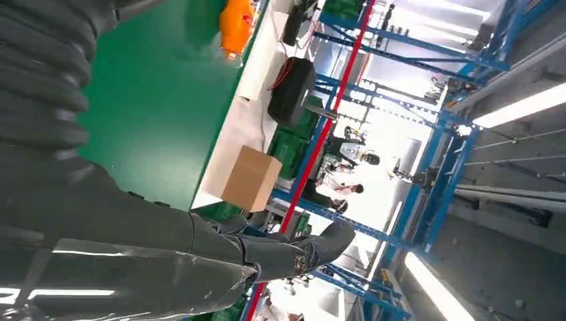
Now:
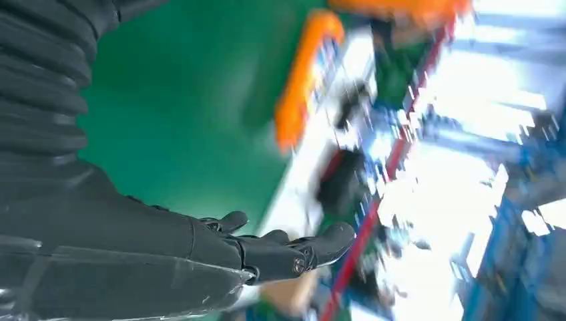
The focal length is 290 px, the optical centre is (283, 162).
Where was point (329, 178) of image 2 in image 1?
[280, 87]
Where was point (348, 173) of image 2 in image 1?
[298, 86]
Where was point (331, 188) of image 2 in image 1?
[284, 102]
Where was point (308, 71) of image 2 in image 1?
out of view
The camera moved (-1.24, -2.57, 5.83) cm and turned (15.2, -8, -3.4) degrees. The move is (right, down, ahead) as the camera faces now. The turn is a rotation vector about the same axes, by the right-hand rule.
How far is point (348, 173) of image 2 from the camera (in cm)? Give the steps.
Same point in image 1: (298, 86)
Lens distortion: small
Corrected for the turn = (298, 86) rotated by (-15.2, 8, 3.4) degrees = (340, 166)
Shift in x = 340 − 348 = -8 px, too small to triangulate
Depth ≈ 105.0 cm
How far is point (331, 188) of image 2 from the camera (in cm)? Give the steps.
Same point in image 1: (284, 102)
Lens distortion: small
Corrected for the turn = (284, 102) rotated by (-15.2, 8, 3.4) degrees = (326, 181)
Shift in y = 181 − 188 = -7 px, too small to triangulate
Depth ≈ 105.6 cm
